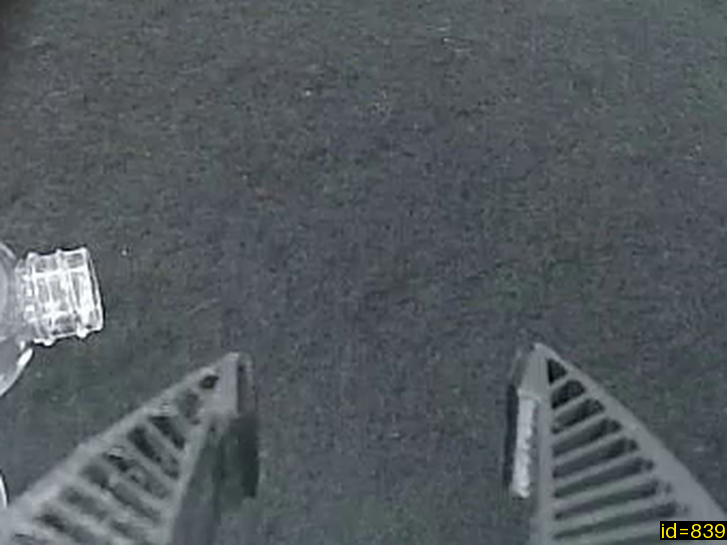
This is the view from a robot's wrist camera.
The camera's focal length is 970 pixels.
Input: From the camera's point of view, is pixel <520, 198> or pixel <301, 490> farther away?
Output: Pixel <520, 198> lies farther out.
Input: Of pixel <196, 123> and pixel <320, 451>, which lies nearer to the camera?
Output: Pixel <320, 451> is closer.
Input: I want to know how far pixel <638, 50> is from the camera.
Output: Depth: 0.275 m.
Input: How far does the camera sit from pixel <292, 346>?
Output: Estimated at 0.222 m.
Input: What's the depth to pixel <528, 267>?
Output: Maybe 0.235 m.
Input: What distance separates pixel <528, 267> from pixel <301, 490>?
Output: Straight line: 0.076 m.
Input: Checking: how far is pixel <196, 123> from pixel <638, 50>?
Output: About 0.126 m.
